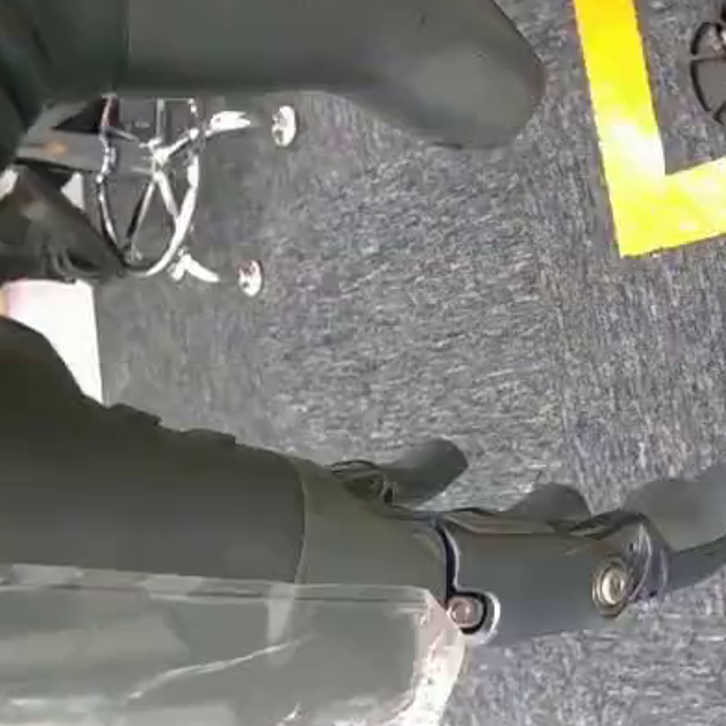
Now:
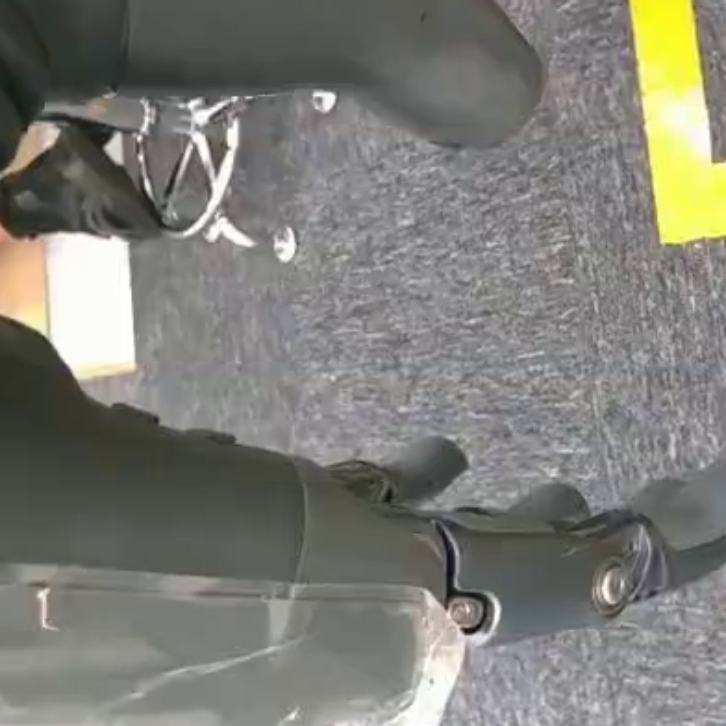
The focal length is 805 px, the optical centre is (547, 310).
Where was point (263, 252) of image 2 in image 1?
[229, 287]
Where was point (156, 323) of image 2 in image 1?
[123, 363]
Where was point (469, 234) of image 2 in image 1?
[433, 257]
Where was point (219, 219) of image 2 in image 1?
[183, 256]
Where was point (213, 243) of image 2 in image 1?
[179, 281]
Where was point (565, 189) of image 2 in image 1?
[525, 208]
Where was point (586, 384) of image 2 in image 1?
[555, 398]
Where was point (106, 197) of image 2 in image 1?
[71, 236]
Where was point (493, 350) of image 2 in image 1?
[462, 371]
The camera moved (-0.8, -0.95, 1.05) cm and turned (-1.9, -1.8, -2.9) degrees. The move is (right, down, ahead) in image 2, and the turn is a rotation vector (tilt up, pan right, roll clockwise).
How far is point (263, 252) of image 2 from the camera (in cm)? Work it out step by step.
Match in image 1: (229, 287)
Lens distortion: small
Corrected for the turn = (229, 287) rotated by (1.9, 1.8, 2.9) degrees = (260, 245)
Shift in y = 245 - 252 = -7 px, too small to triangulate
Depth by eye: about 107.8 cm
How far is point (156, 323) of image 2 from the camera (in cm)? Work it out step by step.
Match in image 1: (123, 363)
Lens distortion: small
Corrected for the turn = (123, 363) rotated by (1.9, 1.8, 2.9) degrees = (154, 315)
Shift in y = 315 - 323 = -8 px, too small to triangulate
Depth by eye: about 129.2 cm
